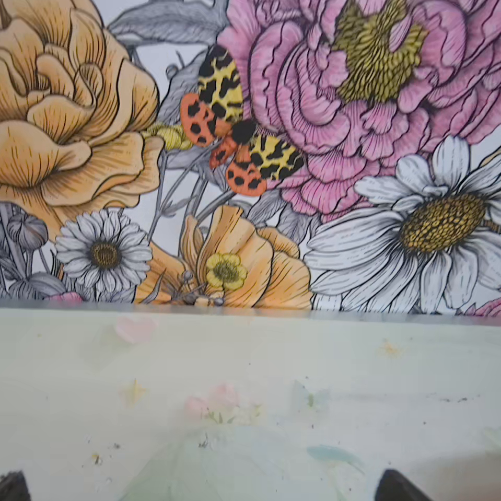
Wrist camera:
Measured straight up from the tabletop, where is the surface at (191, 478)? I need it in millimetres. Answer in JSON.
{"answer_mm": 0}
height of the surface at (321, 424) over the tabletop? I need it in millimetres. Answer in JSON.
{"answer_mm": 0}
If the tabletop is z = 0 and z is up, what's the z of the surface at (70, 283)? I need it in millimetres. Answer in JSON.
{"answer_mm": 21}
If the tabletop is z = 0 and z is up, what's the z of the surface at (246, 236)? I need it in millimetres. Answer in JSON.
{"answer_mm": 106}
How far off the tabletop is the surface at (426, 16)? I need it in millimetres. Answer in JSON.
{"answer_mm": 335}
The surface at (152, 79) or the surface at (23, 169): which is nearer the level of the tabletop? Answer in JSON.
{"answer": "surface at (23, 169)"}
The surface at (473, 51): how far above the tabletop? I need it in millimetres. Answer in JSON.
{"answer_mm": 312}
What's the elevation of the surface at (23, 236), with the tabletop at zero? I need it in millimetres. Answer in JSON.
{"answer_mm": 86}
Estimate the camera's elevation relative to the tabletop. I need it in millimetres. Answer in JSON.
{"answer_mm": 306}
